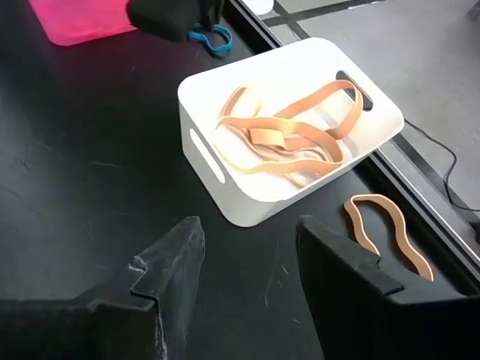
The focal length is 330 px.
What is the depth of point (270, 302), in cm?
29.0
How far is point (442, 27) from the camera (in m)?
2.227
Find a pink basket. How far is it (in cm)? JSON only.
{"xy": [79, 21], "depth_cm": 40.2}
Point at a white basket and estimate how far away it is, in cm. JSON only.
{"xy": [286, 73], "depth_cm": 35.6}
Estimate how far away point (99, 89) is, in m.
0.373
